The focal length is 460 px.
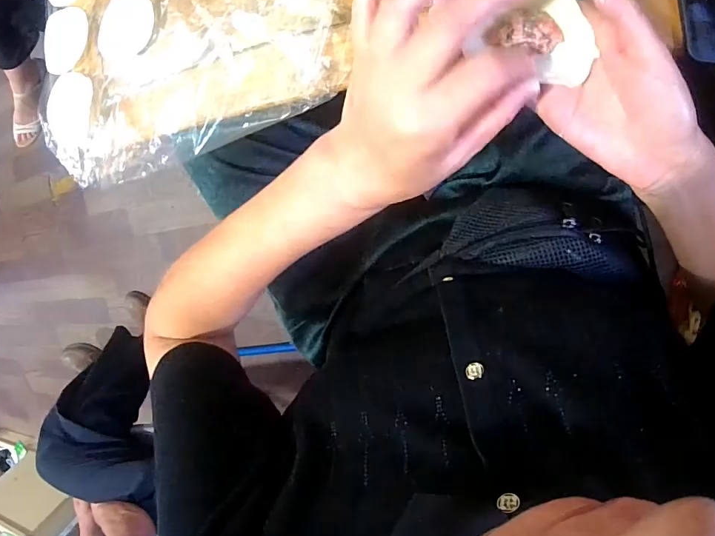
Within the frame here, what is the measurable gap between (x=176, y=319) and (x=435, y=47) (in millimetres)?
274

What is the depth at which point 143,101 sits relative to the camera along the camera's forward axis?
0.38 m

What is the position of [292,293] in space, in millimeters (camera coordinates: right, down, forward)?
(-74, 30, 512)

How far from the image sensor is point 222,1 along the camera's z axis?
33.2 cm

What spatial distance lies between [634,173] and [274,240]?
22.9cm

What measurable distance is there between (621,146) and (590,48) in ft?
0.19

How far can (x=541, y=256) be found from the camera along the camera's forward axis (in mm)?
335

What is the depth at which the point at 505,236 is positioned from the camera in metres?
0.35

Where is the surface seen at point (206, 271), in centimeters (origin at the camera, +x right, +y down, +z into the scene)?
(-11.2, 0.3, 32.6)

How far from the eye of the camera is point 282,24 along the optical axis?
12.86 inches

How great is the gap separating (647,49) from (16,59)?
3.376 feet

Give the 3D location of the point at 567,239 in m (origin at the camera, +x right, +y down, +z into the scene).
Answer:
(0.168, -0.021, 0.337)

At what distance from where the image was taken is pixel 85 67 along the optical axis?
37.9 cm

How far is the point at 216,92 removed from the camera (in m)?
0.36

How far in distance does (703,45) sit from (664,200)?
0.503 ft

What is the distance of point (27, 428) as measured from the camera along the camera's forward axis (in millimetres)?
1885

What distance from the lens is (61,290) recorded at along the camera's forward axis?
4.383ft
